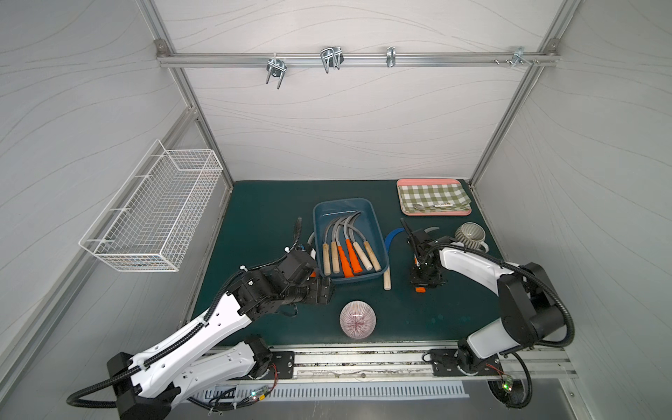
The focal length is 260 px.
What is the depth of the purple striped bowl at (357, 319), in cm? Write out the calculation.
True size ≈ 11.3 cm
Endpoints: (344, 332), (370, 306)
Size in the image = sqrt((370 - 344)^2 + (332 - 306)^2) = 37 px
Distance = focal length * true size / size in the image = 260 * 11.3 / 37 = 79.4 cm
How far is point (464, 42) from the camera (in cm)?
81.2
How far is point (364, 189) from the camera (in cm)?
118.9
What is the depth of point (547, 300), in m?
0.47
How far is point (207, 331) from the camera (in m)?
0.44
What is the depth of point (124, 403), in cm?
37.6
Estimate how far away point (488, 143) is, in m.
1.11
